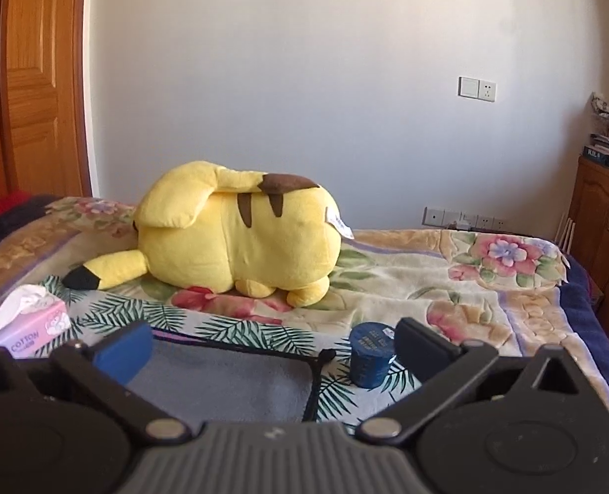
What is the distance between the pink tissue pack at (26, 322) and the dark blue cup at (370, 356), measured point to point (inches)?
18.2 in
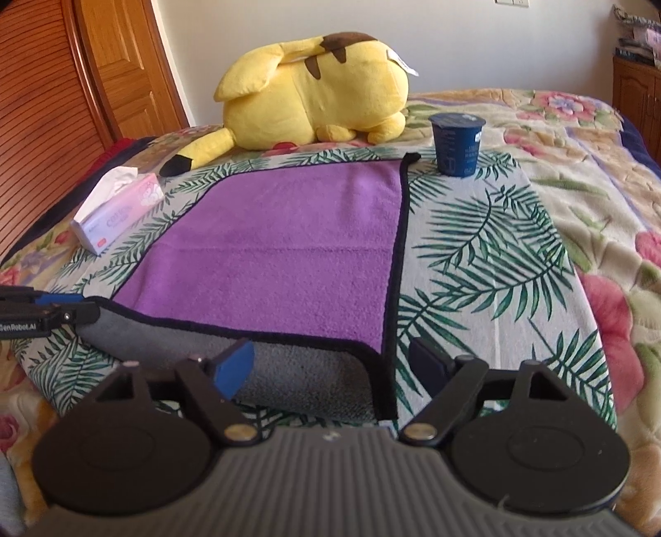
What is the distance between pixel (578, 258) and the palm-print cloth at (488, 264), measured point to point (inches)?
4.7 in
